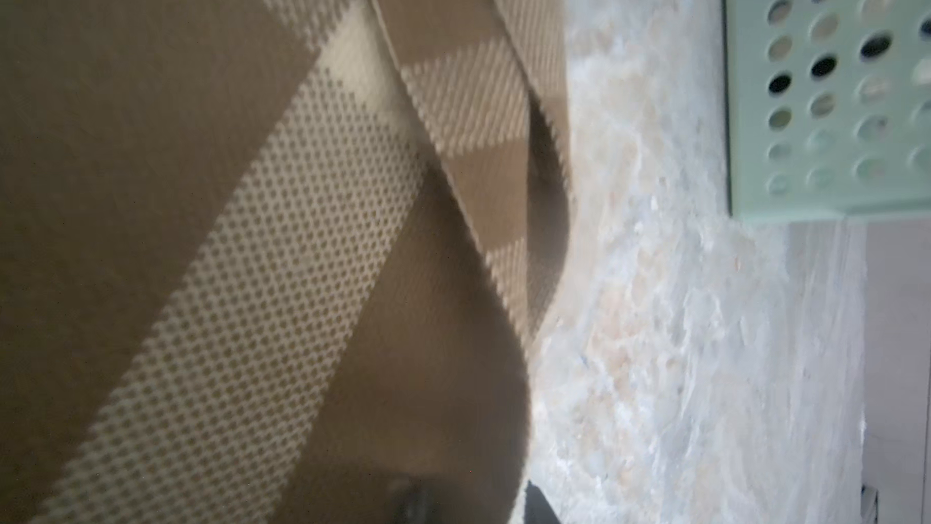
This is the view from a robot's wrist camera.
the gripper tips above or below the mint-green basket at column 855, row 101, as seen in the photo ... below
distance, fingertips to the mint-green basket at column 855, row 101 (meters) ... 0.241
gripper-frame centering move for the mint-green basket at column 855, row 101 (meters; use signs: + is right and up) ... 0.183, 0.091
